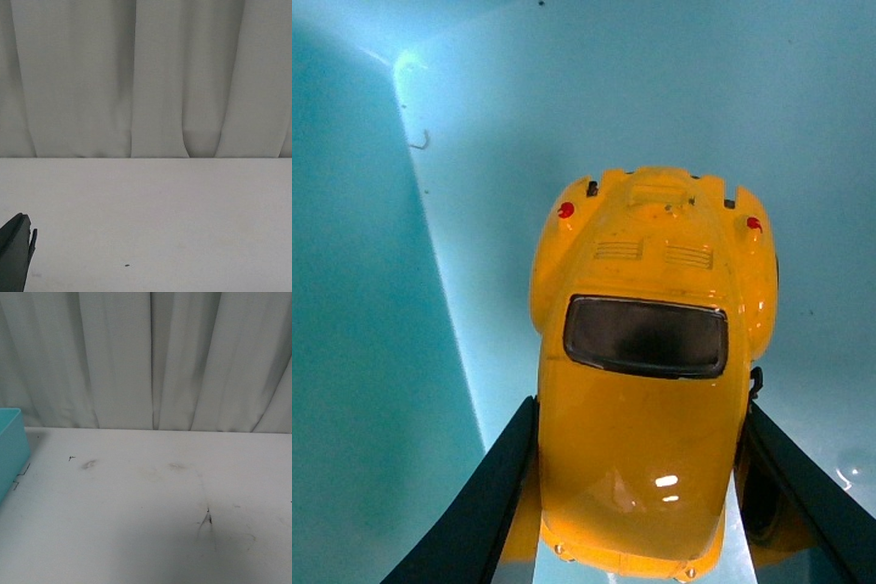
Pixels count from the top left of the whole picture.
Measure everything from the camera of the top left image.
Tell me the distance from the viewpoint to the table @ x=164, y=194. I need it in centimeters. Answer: 50.4
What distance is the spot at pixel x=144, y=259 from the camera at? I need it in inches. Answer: 16.1
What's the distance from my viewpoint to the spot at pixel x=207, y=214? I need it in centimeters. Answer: 47.3
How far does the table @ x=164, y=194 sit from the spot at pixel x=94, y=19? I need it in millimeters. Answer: 241
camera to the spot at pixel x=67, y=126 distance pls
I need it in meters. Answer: 0.520
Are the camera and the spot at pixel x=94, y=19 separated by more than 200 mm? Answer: yes
